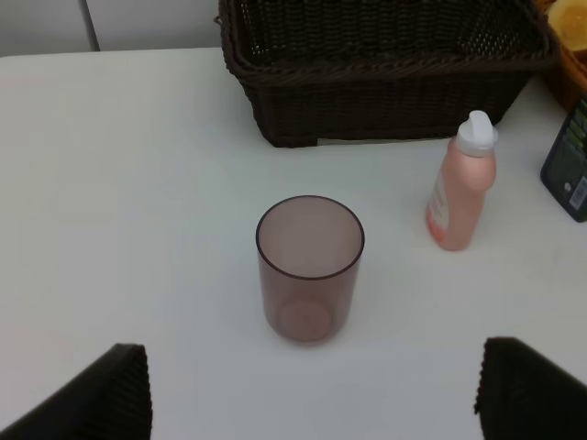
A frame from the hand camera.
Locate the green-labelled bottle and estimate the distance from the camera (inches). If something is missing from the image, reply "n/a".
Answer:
n/a
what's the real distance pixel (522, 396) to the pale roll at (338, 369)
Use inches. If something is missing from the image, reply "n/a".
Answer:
n/a
Give a pixel on a pink bottle, and its distance along the optical axis in inches. If something is missing from the image, reply "n/a".
Answer:
(460, 183), 16.6 in
For the mauve cup and pixel (424, 147), which is farther from the camera? If something is missing from the image, reply "n/a".
Answer:
Pixel (424, 147)
